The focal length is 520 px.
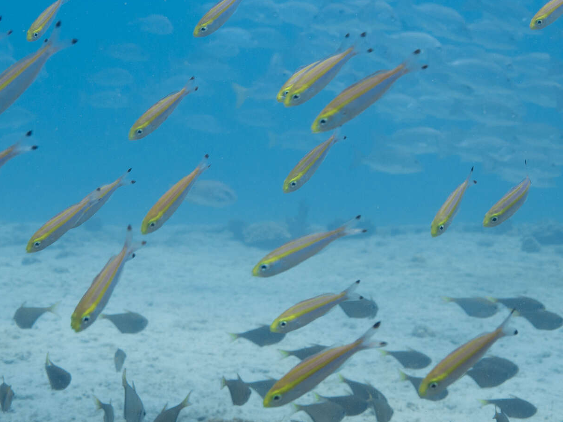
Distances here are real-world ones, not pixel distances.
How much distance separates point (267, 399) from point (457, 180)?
62.5 m

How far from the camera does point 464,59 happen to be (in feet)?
51.3

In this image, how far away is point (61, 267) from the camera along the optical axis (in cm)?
1338

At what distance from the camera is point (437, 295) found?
10.6m

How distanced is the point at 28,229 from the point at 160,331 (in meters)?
14.7

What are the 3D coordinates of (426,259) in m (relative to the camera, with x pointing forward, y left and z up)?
(14.01, -3.96, -1.28)

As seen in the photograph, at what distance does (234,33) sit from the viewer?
19.7 meters

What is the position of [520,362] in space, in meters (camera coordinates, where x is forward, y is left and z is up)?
(7.10, -3.27, -2.04)

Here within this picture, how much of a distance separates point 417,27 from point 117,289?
40.5 metres

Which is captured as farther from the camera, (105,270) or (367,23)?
(367,23)

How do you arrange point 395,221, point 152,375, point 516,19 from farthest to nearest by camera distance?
point 395,221 > point 516,19 > point 152,375

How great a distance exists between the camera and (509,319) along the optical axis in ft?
7.97

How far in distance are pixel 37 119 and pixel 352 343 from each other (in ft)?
66.4

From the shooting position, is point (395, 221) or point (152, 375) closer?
point (152, 375)

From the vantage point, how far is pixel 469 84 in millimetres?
16315

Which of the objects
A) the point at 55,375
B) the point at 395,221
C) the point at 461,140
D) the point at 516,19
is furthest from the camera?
the point at 395,221

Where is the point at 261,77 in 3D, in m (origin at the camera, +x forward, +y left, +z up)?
(23.88, 0.91, 6.27)

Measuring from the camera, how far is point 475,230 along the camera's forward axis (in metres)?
19.4

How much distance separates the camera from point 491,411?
5.50m

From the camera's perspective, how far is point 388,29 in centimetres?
2658

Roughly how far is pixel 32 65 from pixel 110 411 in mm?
2637

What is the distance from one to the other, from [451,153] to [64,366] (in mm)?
15769
